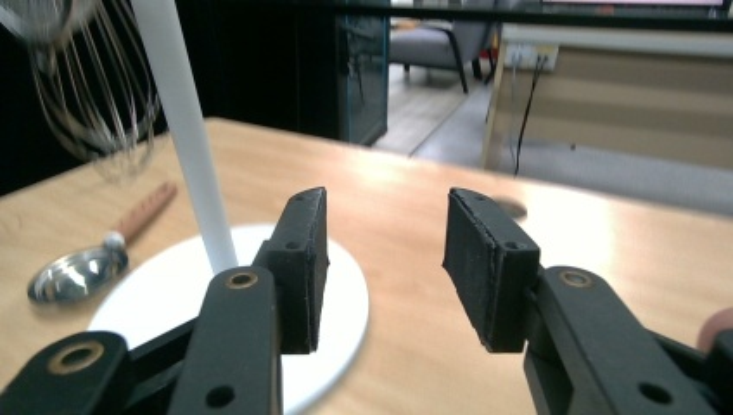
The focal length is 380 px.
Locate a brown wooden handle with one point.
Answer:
(147, 211)

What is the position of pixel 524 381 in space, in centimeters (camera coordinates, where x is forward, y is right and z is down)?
(24.9, 10.6, 11.6)

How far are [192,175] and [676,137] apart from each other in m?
1.57

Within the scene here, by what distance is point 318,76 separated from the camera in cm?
150.0

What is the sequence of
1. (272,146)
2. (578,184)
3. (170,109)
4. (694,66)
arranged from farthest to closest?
(578,184), (694,66), (272,146), (170,109)

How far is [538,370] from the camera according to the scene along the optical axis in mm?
70

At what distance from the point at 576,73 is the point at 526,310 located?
148.3 cm

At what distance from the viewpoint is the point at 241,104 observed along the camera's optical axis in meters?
1.45

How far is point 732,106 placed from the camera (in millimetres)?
1163

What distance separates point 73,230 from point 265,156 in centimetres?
24.6

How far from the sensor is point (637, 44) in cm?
118.0

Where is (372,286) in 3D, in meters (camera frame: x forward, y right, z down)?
(0.326, 0.006, 0.068)

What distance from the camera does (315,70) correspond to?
4.887 ft

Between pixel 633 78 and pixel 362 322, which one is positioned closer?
pixel 362 322

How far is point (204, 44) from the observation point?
1.31 m

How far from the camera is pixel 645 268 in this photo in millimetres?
341

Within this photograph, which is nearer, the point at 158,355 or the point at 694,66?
the point at 158,355

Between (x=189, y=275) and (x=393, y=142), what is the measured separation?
2.01 metres
